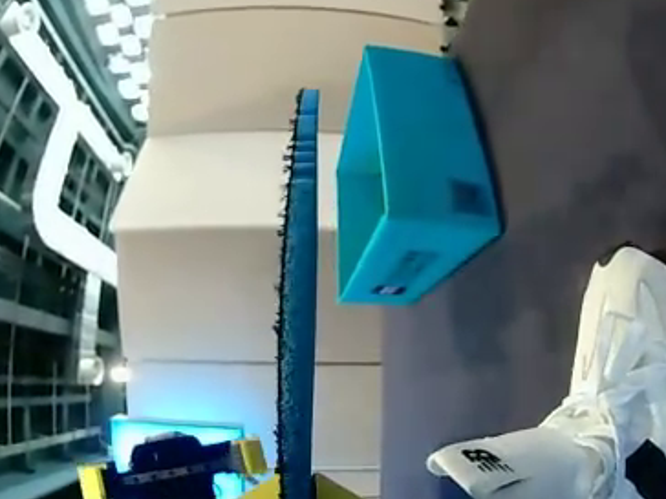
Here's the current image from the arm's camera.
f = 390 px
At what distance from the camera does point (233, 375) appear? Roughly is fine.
1.8 metres
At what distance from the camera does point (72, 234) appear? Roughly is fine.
4.9 metres
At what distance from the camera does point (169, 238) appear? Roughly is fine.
1.7 metres
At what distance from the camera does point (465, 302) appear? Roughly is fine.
0.5 metres
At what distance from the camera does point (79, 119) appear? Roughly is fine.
4.6 metres
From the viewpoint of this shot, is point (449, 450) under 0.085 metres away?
No
